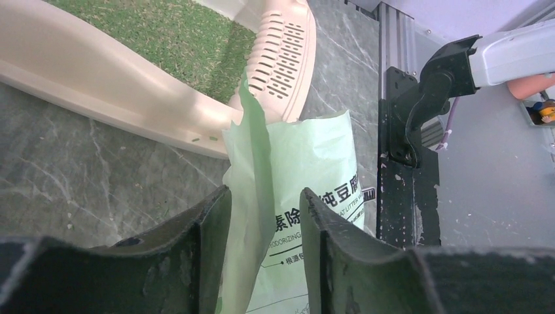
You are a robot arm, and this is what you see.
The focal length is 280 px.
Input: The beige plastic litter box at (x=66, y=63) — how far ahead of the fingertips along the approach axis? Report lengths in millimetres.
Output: 111 millimetres forward.
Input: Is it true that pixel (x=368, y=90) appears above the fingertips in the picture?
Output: Yes.
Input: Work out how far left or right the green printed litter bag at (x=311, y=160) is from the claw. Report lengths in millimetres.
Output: 30 millimetres to the right, roughly.
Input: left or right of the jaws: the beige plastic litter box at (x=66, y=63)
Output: Left.
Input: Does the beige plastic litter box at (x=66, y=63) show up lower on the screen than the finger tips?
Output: No.
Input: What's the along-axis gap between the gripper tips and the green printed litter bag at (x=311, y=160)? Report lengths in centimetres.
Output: Approx. 4.4 centimetres.
